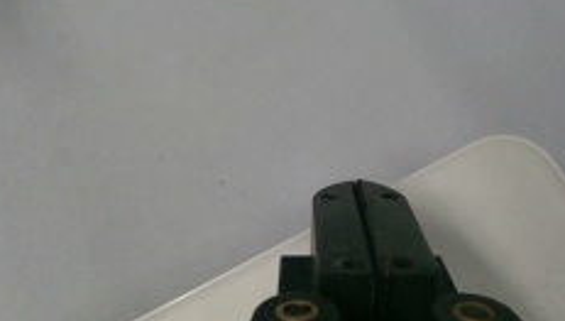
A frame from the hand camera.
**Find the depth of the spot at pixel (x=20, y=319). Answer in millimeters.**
The distance between the lens and the spot at pixel (x=20, y=319) is 160 mm.

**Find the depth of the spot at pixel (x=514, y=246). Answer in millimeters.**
The distance between the lens and the spot at pixel (x=514, y=246) is 103 mm.

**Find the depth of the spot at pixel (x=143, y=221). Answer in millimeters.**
The distance between the lens and the spot at pixel (x=143, y=221) is 160 mm.

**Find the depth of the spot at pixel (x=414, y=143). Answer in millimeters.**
The distance between the lens and the spot at pixel (x=414, y=143) is 146 mm.

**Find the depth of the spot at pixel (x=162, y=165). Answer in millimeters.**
The distance between the lens and the spot at pixel (x=162, y=165) is 165 mm.

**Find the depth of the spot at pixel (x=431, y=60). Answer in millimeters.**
The distance between the lens and the spot at pixel (x=431, y=60) is 153 mm.

